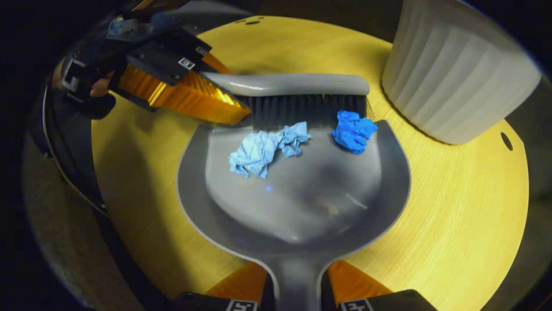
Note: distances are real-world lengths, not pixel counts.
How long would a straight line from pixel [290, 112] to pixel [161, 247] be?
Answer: ~9.4 inches.
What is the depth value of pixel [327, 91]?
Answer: ~6.5 inches.
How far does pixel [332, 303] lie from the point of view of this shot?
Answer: ~2.4 inches.
